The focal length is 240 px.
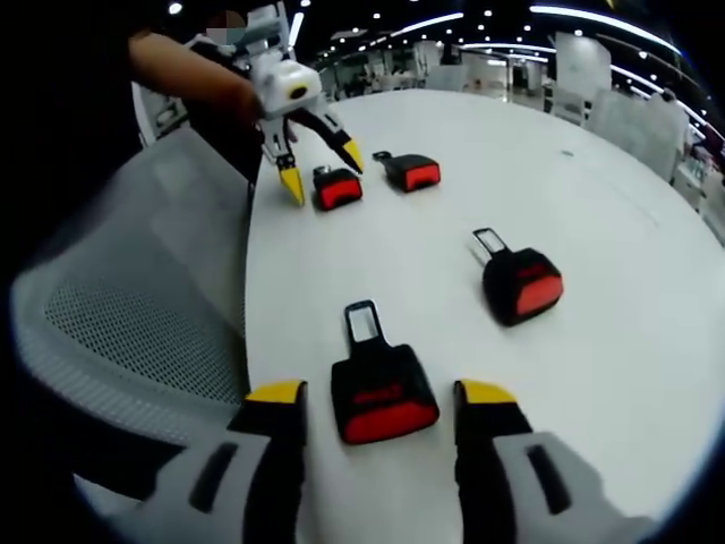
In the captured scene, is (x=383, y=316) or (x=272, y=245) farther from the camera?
(x=272, y=245)

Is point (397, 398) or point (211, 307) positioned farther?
point (211, 307)

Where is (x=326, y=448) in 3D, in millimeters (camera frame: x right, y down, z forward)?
(-25, 96, 109)

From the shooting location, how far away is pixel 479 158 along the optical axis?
0.322 metres

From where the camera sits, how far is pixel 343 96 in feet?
13.907

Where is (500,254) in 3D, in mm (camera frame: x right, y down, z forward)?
(95, -18, 158)

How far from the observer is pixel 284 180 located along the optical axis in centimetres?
27.0

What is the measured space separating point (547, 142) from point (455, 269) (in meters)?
0.525

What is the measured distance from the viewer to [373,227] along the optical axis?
233 mm

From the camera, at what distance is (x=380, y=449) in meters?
0.106

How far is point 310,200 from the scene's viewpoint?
0.297m

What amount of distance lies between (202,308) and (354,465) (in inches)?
6.77

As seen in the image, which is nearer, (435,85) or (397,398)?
(397,398)

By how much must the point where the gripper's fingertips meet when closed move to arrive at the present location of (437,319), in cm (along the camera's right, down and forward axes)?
(4.0, -3.5, 2.9)

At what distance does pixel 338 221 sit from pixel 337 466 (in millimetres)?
223

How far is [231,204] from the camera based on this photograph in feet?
1.027

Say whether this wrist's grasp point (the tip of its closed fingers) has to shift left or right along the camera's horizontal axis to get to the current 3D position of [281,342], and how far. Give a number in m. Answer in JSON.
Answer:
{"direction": "left", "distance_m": 0.069}

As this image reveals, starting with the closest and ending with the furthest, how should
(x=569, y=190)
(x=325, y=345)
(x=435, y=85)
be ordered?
1. (x=325, y=345)
2. (x=569, y=190)
3. (x=435, y=85)

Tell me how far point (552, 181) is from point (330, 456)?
407 millimetres

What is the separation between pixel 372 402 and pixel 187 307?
0.165 metres

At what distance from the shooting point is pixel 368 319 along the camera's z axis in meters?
0.164

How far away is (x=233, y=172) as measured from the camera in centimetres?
36.2

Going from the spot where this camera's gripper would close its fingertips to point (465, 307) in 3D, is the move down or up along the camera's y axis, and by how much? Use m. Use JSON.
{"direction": "up", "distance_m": 0.042}

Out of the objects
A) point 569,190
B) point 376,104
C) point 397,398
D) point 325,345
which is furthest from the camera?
point 376,104

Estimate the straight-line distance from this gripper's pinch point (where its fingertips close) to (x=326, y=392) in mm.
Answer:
33

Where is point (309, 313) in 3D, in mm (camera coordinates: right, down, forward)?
(-46, 26, 175)

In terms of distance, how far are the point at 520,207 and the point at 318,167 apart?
12.17 inches
